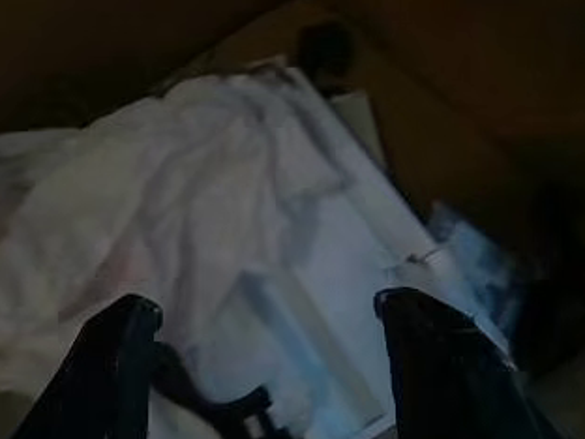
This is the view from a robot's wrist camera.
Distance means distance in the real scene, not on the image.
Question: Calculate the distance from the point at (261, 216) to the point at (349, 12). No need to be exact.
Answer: 8 inches

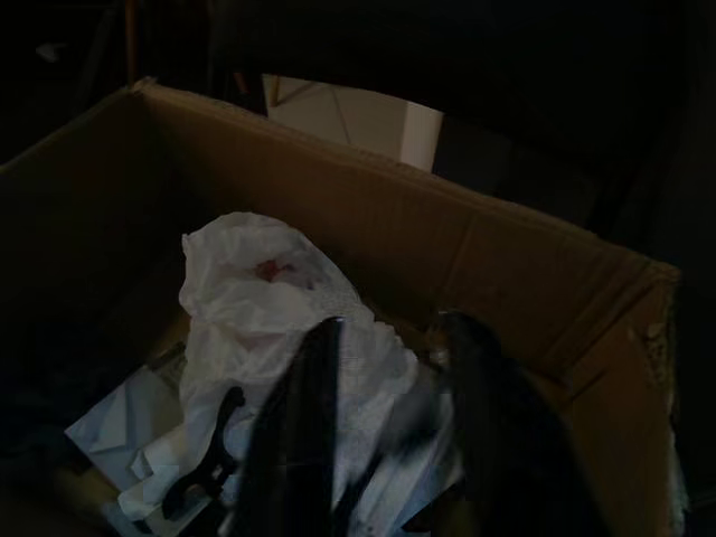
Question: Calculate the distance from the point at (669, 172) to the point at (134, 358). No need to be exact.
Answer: 21 inches

